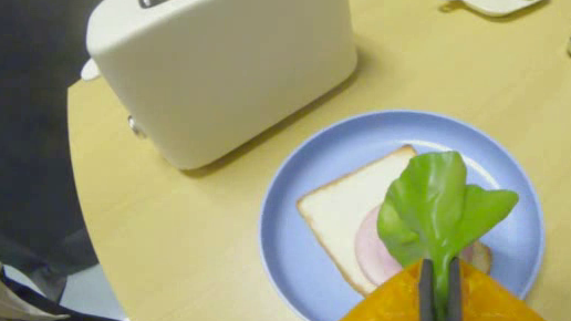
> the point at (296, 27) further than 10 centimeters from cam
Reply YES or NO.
YES
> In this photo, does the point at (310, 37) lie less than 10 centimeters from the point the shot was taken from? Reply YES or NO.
NO
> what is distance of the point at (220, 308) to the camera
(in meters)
0.274 meters
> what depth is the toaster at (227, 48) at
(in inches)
10.2 inches
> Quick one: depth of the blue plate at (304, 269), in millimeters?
258 millimeters
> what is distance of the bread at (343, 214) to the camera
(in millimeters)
259 millimeters
